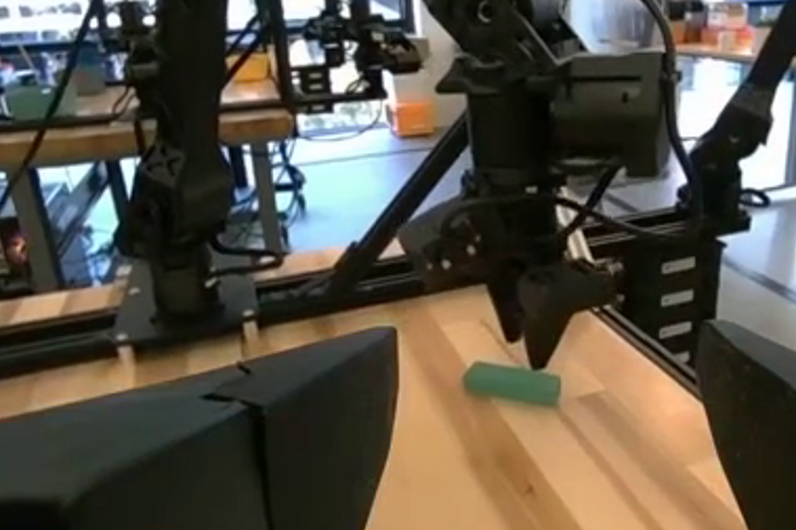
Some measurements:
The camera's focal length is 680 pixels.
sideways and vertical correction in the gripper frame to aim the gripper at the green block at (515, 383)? Right by 1.3 cm, then down by 23.4 cm.
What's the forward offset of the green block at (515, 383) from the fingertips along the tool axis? Approx. 36.3 cm.
